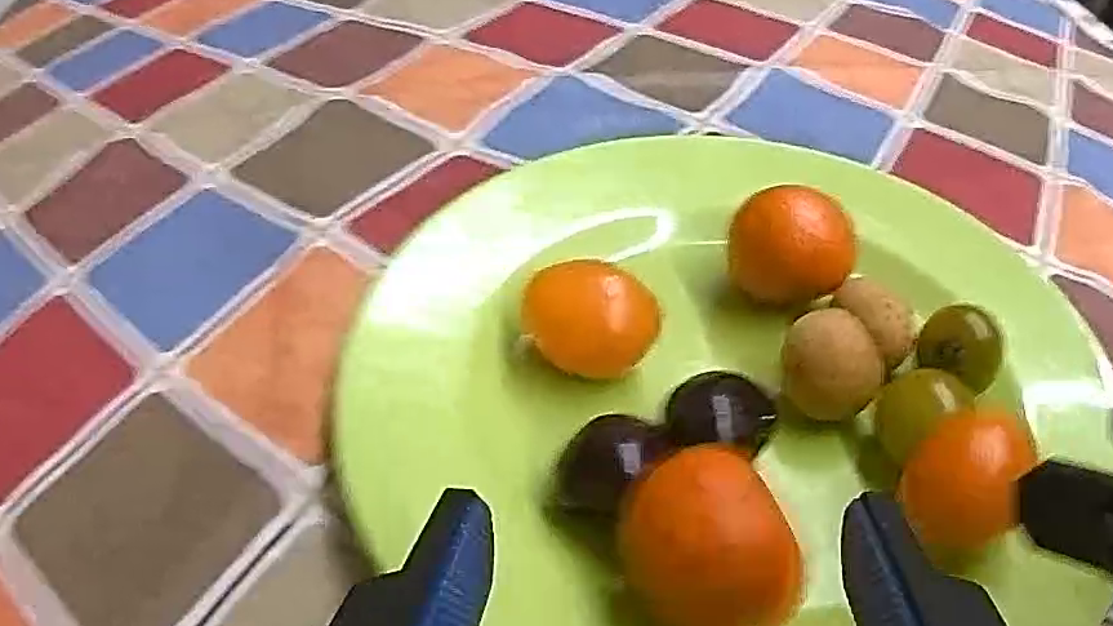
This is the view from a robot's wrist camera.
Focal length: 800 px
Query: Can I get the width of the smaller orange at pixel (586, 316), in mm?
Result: 35 mm
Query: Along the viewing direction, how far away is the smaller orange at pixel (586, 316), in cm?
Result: 20.1 cm
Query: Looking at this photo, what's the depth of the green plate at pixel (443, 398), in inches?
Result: 7.6 in
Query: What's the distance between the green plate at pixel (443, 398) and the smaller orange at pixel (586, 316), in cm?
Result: 4.2 cm
